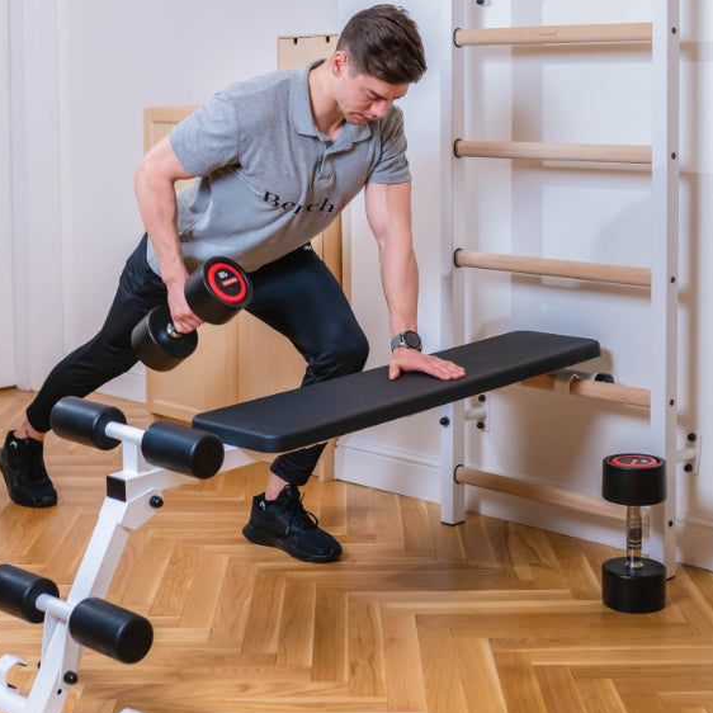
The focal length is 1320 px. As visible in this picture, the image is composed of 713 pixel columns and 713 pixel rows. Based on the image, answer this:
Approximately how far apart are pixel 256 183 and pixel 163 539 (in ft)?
2.92

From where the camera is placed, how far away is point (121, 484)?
80.8 inches

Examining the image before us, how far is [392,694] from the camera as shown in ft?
7.36

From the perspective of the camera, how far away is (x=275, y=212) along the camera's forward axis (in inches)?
105

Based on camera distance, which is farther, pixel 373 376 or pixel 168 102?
pixel 168 102

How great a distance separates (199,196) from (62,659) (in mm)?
1057

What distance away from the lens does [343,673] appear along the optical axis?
7.64ft

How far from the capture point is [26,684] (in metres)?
2.29

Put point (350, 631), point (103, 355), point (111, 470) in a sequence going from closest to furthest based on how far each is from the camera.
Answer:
point (350, 631)
point (103, 355)
point (111, 470)

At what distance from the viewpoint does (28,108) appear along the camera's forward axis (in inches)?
172

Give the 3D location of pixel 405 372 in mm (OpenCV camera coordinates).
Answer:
(95, 31, 2557)

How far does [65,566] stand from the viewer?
289 cm

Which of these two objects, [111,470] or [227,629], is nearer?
[227,629]

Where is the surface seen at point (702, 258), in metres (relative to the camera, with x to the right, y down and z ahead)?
(0.72, -0.20, 2.73)

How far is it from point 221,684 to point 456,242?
1193 mm

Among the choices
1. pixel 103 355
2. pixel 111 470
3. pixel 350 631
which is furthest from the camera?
pixel 111 470

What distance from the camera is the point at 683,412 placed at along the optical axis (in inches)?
110

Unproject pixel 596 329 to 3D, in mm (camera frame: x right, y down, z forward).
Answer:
(538, -61, 2939)

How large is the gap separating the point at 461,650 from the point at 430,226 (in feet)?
3.78

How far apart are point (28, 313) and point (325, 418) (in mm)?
2516

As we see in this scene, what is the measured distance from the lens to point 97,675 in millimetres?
2329

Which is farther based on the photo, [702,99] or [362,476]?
[362,476]

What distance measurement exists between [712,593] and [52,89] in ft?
9.16
